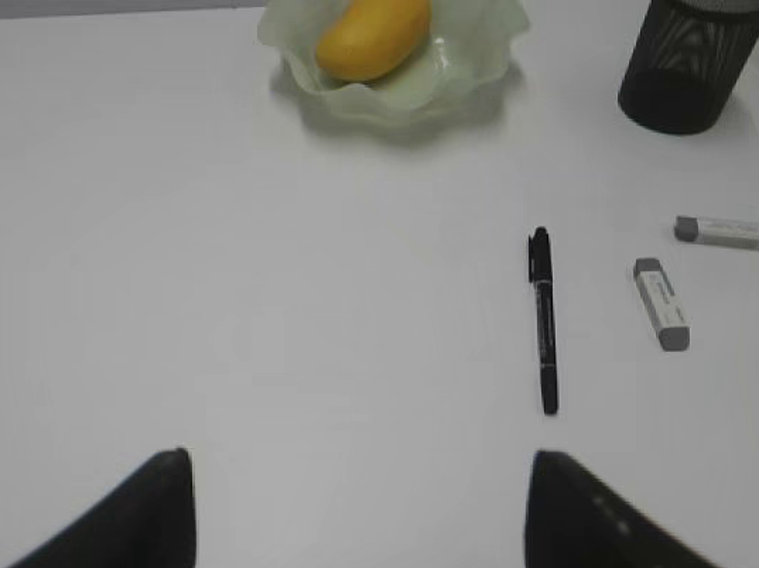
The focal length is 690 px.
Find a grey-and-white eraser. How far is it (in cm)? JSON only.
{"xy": [657, 293], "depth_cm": 43.3}
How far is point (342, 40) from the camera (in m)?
0.544
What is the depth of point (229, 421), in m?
0.389
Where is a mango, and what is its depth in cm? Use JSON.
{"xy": [375, 36], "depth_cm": 54.5}
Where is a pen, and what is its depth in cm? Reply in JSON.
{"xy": [537, 243], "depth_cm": 46.2}
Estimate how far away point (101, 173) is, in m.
0.519
